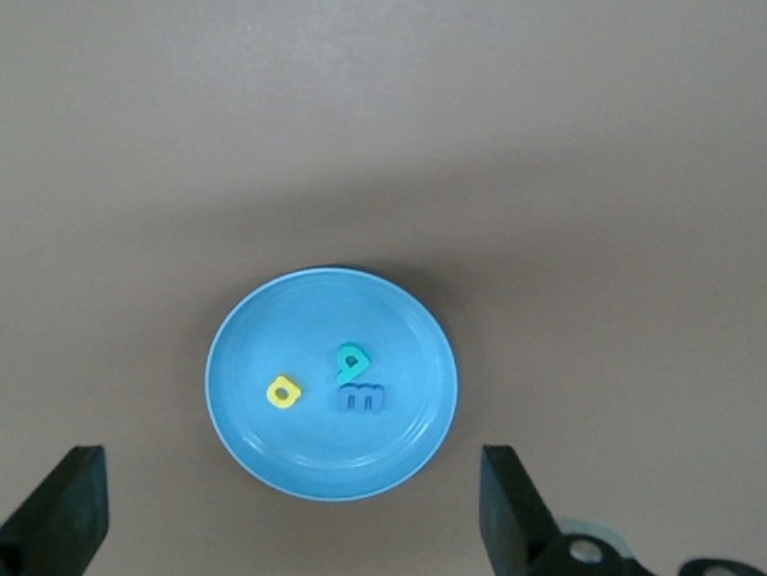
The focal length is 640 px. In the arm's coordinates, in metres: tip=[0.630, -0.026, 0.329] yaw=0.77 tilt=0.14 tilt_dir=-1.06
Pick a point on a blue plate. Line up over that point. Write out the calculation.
Blue plate: at (332, 429)
Going straight down, the gripper lands at: (337, 204)
Error right in the picture ~ -0.006 m
Error up in the picture ~ -0.185 m
Picture right, in the arm's axes = (cos(yaw), sin(yaw)) = (cos(0.77), sin(0.77)) = (0.718, 0.696)
Picture up, in the arm's axes = (-sin(yaw), cos(yaw)) = (-0.696, 0.718)
Move = error right * picture right + error up * picture up = -0.006 * (0.718, 0.696) + (-0.185) * (-0.696, 0.718) = (0.124, -0.137) m
Goal = tip + move = (0.630, -0.026) + (0.124, -0.137) = (0.754, -0.163) m
Length of the move = sqrt(0.124**2 + (-0.137)**2) = 0.185 m
Lined up to begin with (within 0.02 m)? 0.185 >= 0.02, so no
